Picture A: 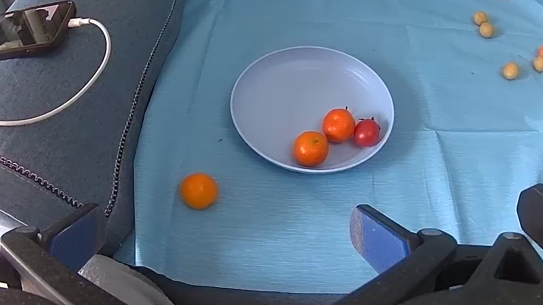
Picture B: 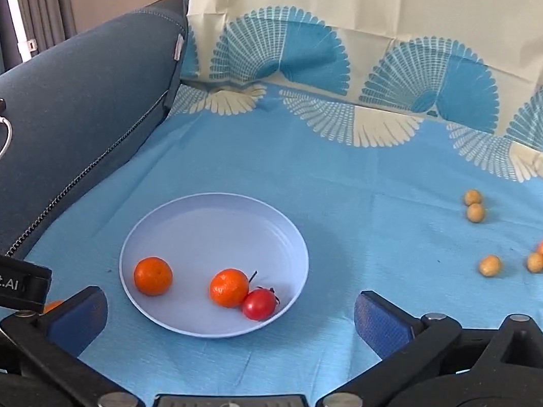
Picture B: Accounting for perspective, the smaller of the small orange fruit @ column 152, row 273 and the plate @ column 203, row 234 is the small orange fruit.
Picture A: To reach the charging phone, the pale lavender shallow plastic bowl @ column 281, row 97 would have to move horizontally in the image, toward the left.
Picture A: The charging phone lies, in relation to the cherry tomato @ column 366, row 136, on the left side of it in the image.
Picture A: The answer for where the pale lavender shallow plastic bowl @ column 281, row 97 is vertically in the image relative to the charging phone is down.
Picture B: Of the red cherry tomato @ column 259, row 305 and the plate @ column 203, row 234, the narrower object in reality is the red cherry tomato.
